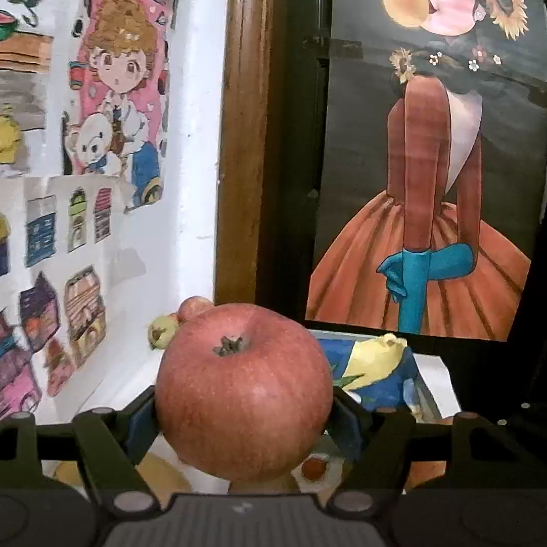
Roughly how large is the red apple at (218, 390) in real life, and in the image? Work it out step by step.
True size ≈ 5.9 cm
Edge pixels: (158, 369), (325, 428)
Size in pixels = √((325 − 158)² + (428 − 369)²) = 177 px
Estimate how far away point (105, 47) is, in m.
0.334
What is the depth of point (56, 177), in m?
0.314
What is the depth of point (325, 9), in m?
0.652
